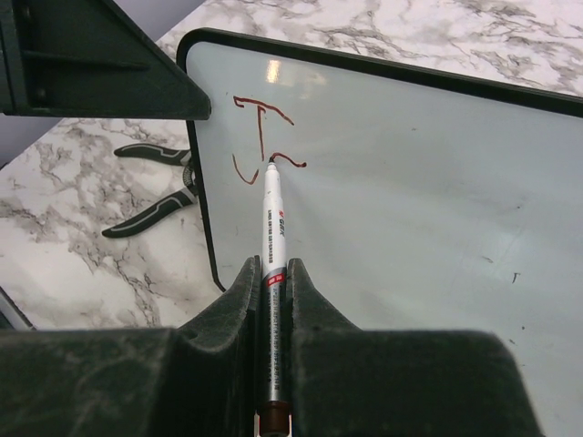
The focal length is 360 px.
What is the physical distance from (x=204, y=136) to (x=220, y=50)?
5.3 cm

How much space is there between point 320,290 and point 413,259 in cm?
7.7

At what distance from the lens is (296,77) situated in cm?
16.0

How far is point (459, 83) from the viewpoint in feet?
0.429

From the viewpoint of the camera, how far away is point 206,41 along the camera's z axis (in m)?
0.170

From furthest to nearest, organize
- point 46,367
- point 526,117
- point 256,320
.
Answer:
point 526,117
point 256,320
point 46,367

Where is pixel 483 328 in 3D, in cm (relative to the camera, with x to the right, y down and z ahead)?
(10.5, 6.0, 19.7)

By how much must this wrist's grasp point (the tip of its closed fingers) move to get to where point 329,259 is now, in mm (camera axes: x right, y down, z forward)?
(28, 5, 76)

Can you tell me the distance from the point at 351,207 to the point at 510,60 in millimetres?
360

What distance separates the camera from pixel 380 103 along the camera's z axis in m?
0.149

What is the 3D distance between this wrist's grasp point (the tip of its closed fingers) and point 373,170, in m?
0.066

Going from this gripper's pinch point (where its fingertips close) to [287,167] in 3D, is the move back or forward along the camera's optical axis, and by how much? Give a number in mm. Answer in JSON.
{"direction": "forward", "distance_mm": 47}

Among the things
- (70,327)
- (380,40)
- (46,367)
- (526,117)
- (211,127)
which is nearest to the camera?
(46,367)

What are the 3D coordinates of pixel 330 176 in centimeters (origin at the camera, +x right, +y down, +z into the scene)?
(1.9, -2.3, 18.6)

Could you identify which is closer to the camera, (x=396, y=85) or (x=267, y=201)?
(x=396, y=85)

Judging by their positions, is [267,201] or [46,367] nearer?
[46,367]

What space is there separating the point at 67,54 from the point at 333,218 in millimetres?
147

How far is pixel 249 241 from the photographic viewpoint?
251 mm

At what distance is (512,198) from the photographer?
0.147 m

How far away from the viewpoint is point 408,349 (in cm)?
3.2

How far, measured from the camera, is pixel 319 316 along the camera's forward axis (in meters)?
0.086

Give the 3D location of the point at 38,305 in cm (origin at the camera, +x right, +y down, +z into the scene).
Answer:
(-25.3, 8.3, 34.9)

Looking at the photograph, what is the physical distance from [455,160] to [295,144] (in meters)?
0.077

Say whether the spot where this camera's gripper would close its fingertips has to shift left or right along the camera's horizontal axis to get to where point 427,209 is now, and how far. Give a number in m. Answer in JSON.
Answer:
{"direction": "right", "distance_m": 0.069}

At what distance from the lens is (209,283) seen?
1.099 ft

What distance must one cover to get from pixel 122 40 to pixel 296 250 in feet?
0.485

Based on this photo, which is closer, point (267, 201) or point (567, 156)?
point (567, 156)
